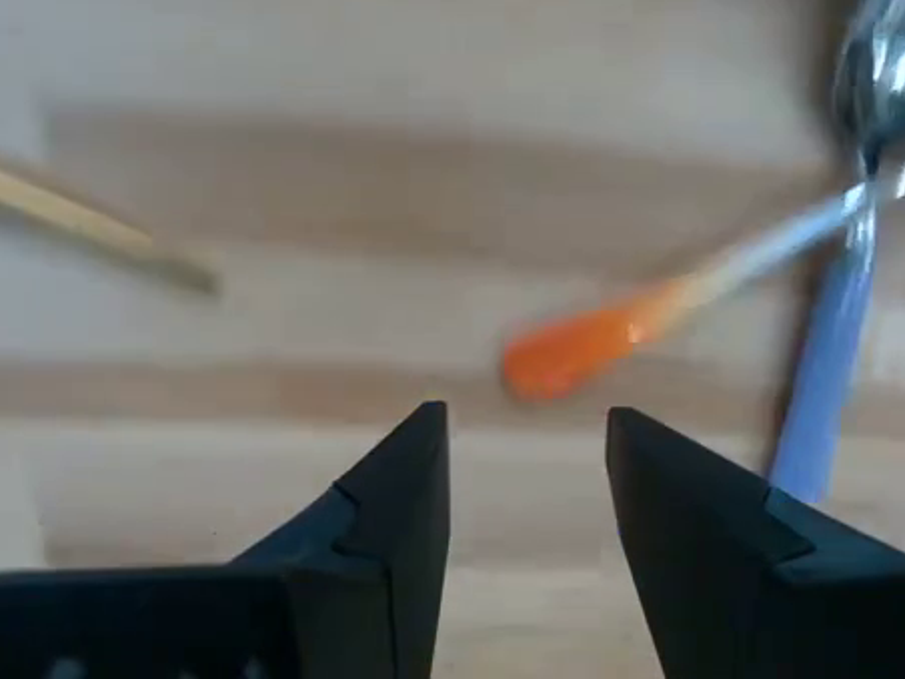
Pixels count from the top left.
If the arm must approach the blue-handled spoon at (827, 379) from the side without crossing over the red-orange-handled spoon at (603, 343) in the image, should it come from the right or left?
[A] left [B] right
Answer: [B]
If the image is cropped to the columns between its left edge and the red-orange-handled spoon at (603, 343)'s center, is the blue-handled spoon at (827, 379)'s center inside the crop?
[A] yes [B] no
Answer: [B]
